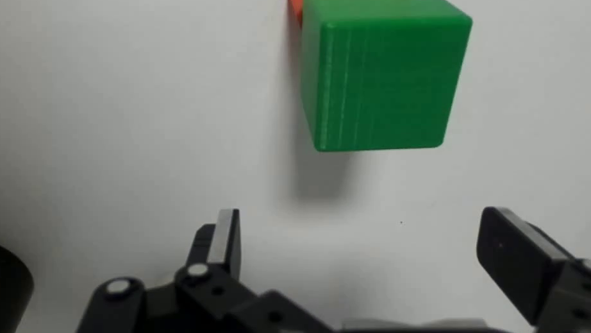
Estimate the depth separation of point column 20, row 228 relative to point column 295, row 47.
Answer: 0.05 m.
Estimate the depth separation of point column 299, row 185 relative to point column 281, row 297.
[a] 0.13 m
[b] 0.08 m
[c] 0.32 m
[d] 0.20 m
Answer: [d]
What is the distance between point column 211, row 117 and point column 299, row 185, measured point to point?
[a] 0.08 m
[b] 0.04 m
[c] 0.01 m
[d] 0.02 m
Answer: [a]
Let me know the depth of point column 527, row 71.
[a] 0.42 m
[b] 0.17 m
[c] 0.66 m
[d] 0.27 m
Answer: [d]
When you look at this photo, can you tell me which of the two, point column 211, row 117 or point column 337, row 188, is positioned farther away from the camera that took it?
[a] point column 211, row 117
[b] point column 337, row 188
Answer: [b]
